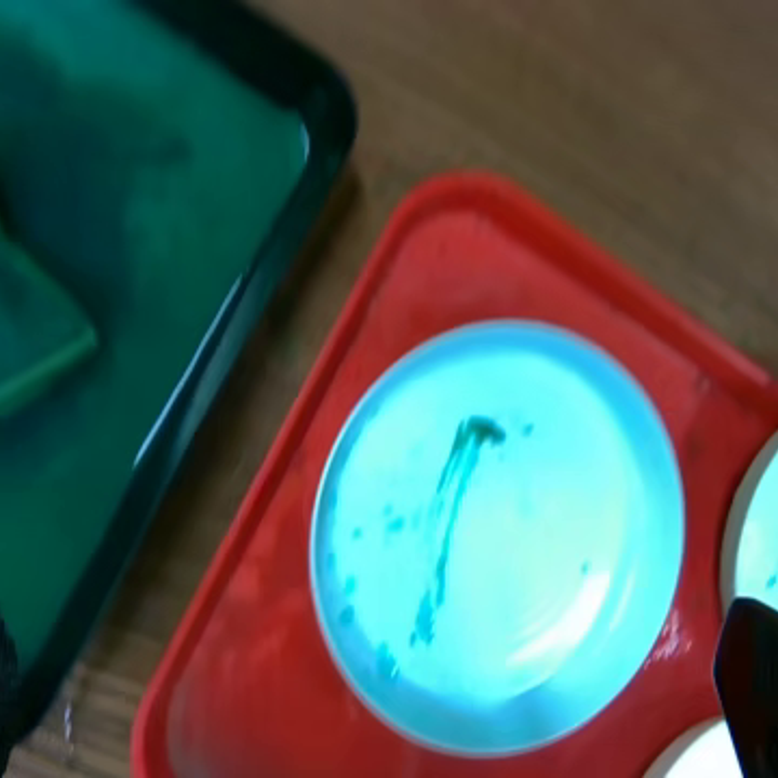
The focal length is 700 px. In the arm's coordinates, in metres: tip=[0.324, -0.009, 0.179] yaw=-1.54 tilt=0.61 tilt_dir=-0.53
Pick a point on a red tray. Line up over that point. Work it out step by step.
Red tray: pixel (253, 712)
Spot straight below the gripper: (194, 495)
Error right in the picture: about 0.025 m
Error up in the picture: about -0.088 m
Picture right, in the arm's axes = (cos(yaw), sin(yaw)) = (cos(-1.54), sin(-1.54)) = (0.031, -1.000)
Picture up, in the arm's axes = (-sin(yaw), cos(yaw)) = (1.000, 0.031)
Move = error right * picture right + error up * picture up = 0.025 * (0.031, -1.000) + (-0.088) * (1.000, 0.031) = (-0.087, -0.028) m
Target = tip + move = (0.324, -0.009) + (-0.087, -0.028) = (0.237, -0.037) m
Distance to move = sqrt((-0.087)^2 + (-0.028)^2) = 0.091 m
Lined up already (within 0.02 m)? 0.091 >= 0.02, so no
